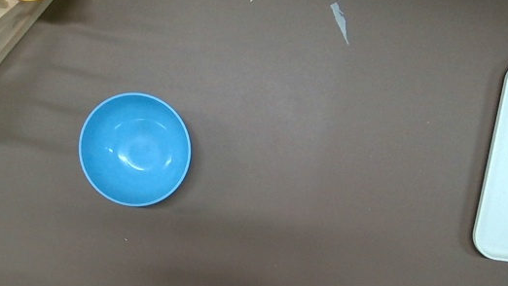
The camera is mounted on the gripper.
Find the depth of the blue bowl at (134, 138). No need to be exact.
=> About 19 in
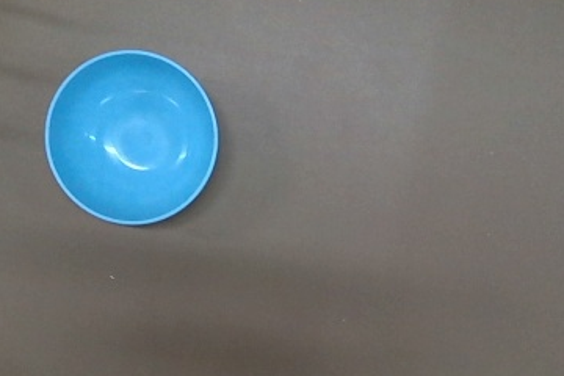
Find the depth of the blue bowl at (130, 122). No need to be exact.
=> About 20 in
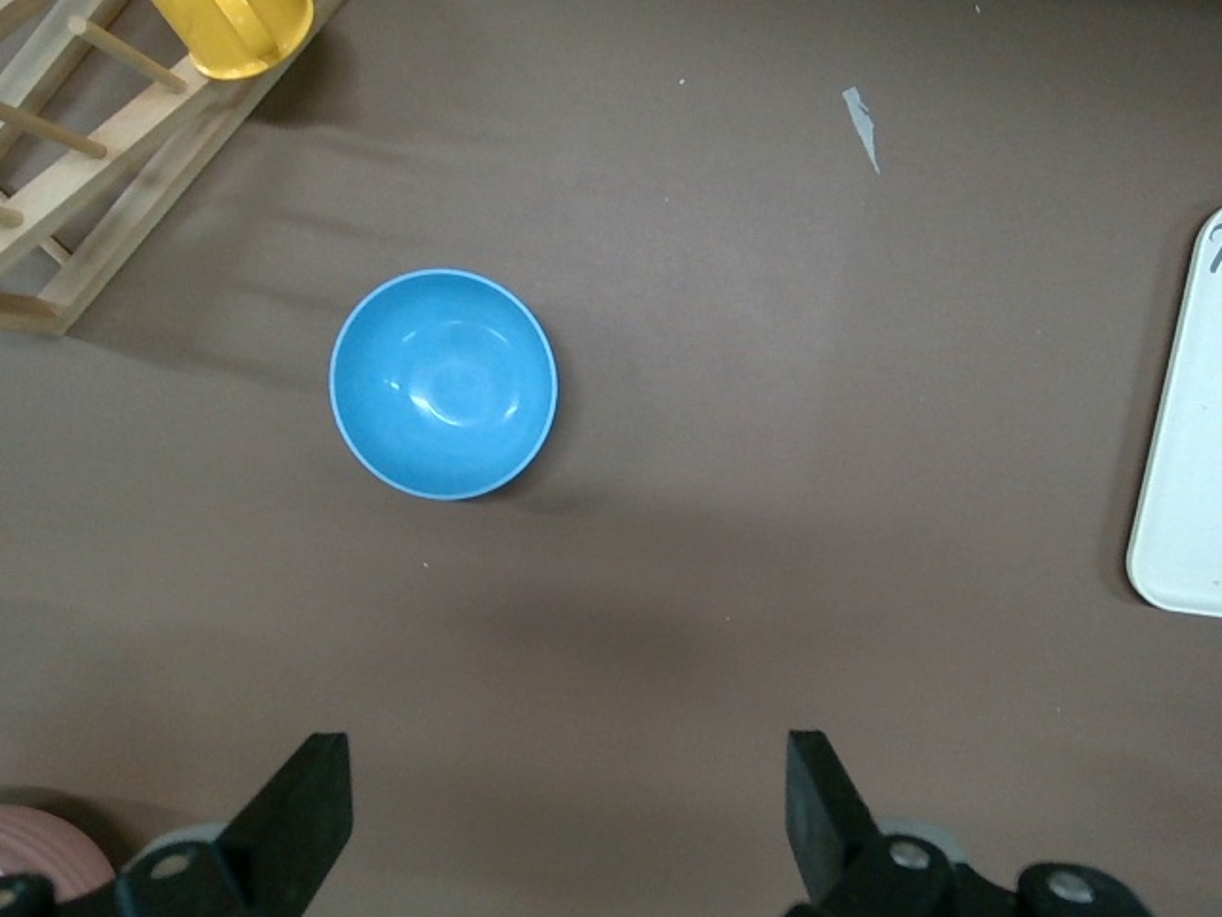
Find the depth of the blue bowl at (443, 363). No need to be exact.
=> About 19 in
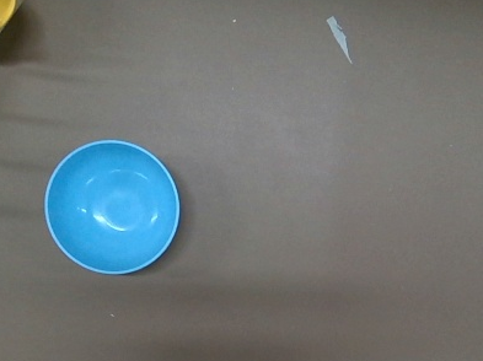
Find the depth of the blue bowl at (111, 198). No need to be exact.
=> About 20 in
